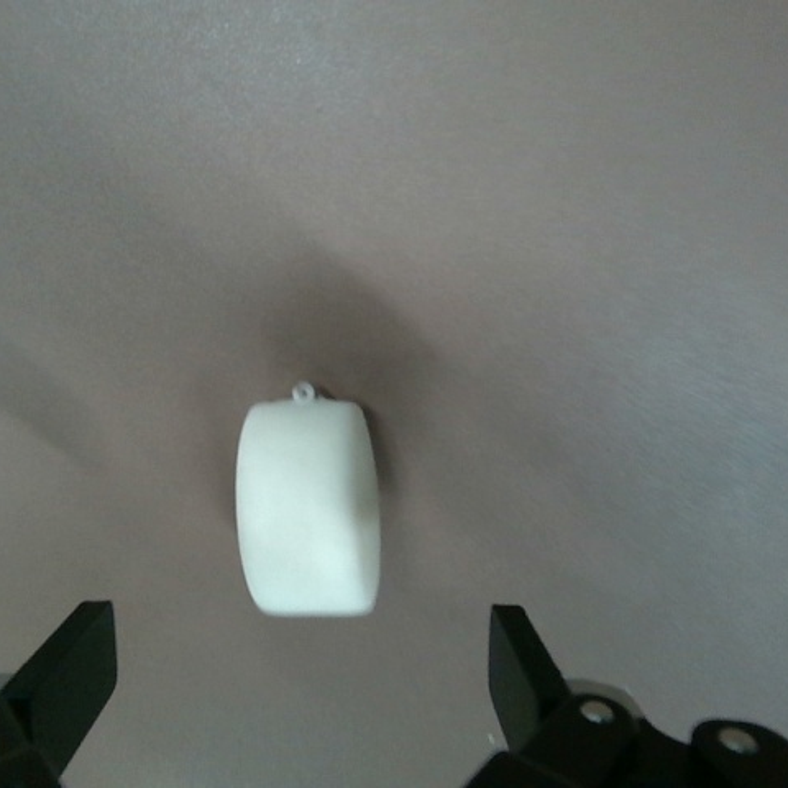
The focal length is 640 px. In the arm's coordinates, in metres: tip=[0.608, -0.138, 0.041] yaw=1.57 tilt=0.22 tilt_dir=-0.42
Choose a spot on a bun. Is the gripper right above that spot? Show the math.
Bun: pixel (309, 511)
Spot straight below the gripper: (309, 609)
Offset right in the picture ≈ 0.001 m
Offset up in the picture ≈ 0.031 m
Picture right, in the arm's axes = (cos(yaw), sin(yaw)) = (cos(1.57), sin(1.57)) = (0.001, 1.000)
Picture up, in the arm's axes = (-sin(yaw), cos(yaw)) = (-1.000, 0.001)
Move = offset right * picture right + offset up * picture up = 0.001 * (0.001, 1.000) + 0.031 * (-1.000, 0.001) = (-0.031, 0.001) m
New position = tip + move = (0.608, -0.138) + (-0.031, 0.001) = (0.577, -0.137) m
Distance to move = sqrt((-0.031)^2 + 0.001^2) = 0.031 m
Lined up (within 0.02 m)? 0.031 >= 0.02, so no
